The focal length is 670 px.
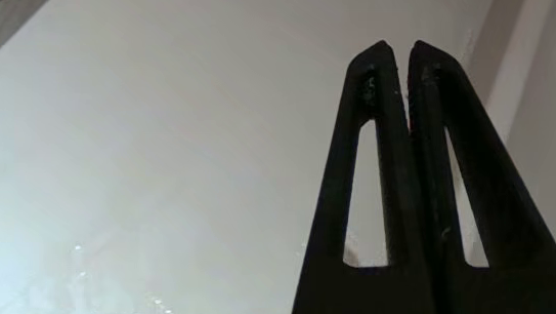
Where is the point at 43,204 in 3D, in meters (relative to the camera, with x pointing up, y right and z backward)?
(-0.022, -0.112, -0.336)

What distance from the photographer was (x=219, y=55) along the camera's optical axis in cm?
39.5

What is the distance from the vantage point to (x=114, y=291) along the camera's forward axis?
32.4 centimetres

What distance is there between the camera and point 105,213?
0.34m

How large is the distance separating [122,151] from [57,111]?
0.04 metres

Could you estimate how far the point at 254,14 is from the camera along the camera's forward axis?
41.2cm

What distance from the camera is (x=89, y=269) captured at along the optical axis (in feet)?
1.07

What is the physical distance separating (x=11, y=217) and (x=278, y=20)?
0.19 m

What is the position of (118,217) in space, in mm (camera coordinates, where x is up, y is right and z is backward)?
(-29, -77, -340)

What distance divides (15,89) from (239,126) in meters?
0.12

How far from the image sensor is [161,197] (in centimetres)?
34.9

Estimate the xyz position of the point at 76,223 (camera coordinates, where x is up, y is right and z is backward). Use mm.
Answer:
(-31, -96, -335)

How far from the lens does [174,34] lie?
1.299 feet

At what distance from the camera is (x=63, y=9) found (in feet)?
1.27

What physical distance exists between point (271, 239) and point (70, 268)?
97 millimetres

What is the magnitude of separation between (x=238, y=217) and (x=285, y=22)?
133 mm

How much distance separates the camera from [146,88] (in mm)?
376

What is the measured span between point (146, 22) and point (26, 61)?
0.07 meters
